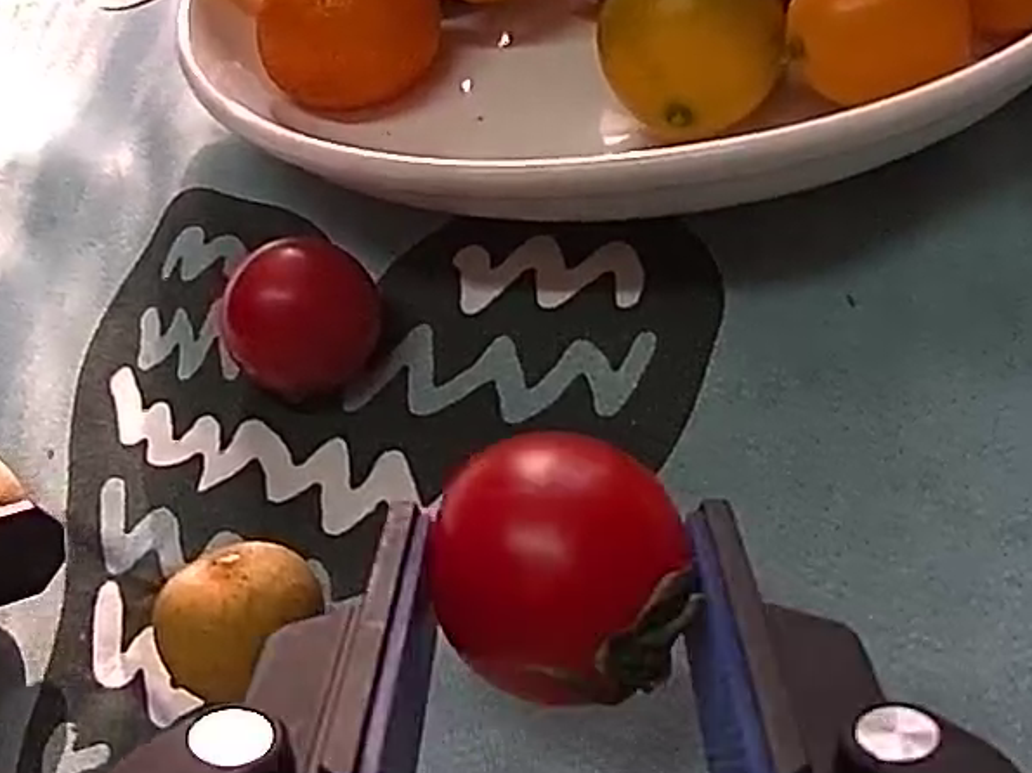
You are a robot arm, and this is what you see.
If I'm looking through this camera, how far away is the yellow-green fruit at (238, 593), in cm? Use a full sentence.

Relative to the camera, the yellow-green fruit at (238, 593) sits at a depth of 15.0 centimeters.

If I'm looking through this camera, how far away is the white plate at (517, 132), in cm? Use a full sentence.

Relative to the camera, the white plate at (517, 132) sits at a depth of 24.0 centimeters.

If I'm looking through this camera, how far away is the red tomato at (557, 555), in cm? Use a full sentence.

Relative to the camera, the red tomato at (557, 555) sits at a depth of 10.4 centimeters.

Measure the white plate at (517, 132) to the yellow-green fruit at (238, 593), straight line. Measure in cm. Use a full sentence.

The vector from the white plate at (517, 132) to the yellow-green fruit at (238, 593) has a length of 12.6 centimeters.

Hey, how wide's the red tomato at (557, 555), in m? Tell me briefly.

The red tomato at (557, 555) measures 0.028 meters across.

